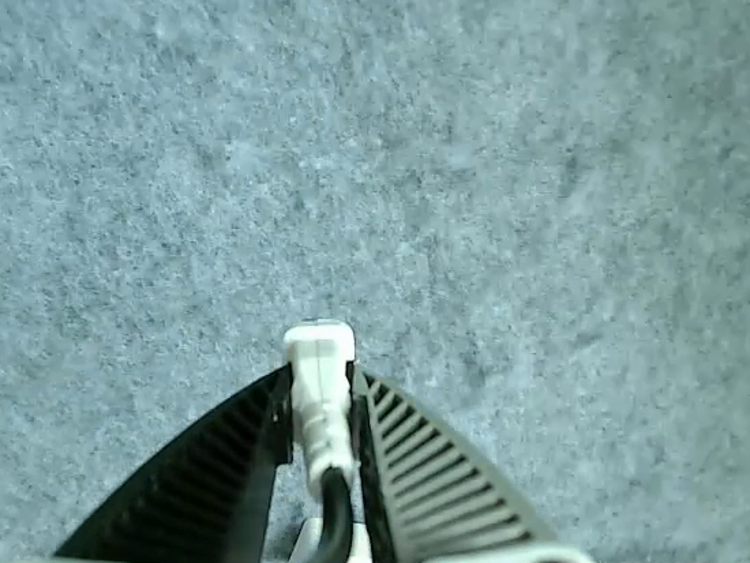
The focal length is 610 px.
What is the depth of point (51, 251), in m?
0.183
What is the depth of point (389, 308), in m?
0.208
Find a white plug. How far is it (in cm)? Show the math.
Pixel: (319, 346)
Edge pixels: (293, 409), (349, 409)
Span in the image = 349 − 293 = 56 px
True span ≈ 1.2 cm
Distance = focal length × true span / span in the image = 610 × 1.2 / 56 = 13.1 cm
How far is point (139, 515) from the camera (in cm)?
8.9
